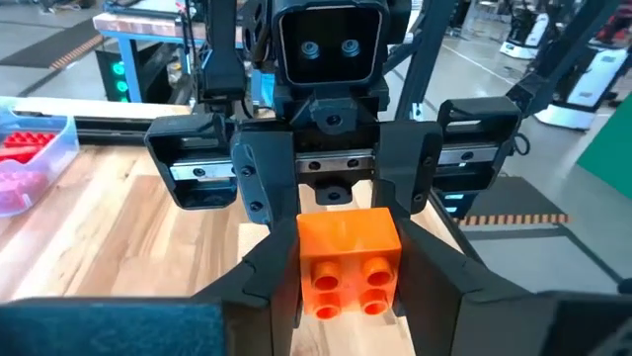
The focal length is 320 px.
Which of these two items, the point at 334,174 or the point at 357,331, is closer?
the point at 334,174

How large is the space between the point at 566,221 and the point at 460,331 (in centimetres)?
264.8

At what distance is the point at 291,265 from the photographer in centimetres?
7.9

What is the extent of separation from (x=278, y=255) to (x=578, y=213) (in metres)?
2.823

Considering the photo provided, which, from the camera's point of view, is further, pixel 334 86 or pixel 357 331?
pixel 357 331

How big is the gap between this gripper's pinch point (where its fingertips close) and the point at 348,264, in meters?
0.015

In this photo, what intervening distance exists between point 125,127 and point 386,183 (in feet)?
1.984

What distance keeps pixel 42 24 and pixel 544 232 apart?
520.5cm

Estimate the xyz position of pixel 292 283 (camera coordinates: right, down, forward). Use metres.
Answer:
(-0.007, 0.026, 0.082)

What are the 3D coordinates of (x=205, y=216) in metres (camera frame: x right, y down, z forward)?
(-0.161, 0.050, 0.457)

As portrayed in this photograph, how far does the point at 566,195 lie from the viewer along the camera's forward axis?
239.2cm

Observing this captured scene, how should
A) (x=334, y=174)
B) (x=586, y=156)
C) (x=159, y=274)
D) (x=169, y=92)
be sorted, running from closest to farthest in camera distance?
1. (x=334, y=174)
2. (x=159, y=274)
3. (x=169, y=92)
4. (x=586, y=156)

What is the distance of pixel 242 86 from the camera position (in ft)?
1.863

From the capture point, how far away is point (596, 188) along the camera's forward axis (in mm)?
2539

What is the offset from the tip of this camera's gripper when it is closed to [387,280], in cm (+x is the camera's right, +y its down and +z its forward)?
(1.1, 1.2, -1.0)

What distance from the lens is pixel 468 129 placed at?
0.559 ft

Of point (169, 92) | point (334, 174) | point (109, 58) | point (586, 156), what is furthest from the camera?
point (586, 156)

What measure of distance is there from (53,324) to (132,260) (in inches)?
15.99

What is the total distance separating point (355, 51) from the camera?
140mm

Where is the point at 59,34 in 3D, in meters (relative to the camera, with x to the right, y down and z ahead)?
(-2.718, -1.543, 3.325)

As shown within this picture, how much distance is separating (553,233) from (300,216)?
245.4 cm

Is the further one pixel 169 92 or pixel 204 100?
pixel 169 92

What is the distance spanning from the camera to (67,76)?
2489 mm

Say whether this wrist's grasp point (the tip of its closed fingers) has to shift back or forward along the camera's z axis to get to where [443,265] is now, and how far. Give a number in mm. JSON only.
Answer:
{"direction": "back", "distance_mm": 36}

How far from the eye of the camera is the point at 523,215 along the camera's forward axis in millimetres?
2058

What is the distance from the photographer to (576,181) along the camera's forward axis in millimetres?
2586

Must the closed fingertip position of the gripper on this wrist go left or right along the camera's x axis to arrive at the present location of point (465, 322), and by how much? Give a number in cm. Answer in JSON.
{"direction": "right", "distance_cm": 1.9}
